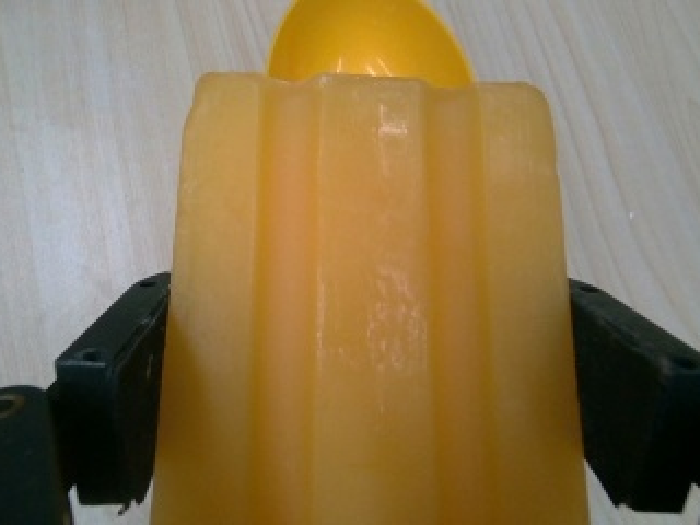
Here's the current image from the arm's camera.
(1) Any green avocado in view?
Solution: no
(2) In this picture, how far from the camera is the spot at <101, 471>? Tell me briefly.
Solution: The camera is 64 mm from the spot at <101, 471>.
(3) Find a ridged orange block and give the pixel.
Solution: <364, 318>
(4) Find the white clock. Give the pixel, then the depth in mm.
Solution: The camera can't see the white clock from here.
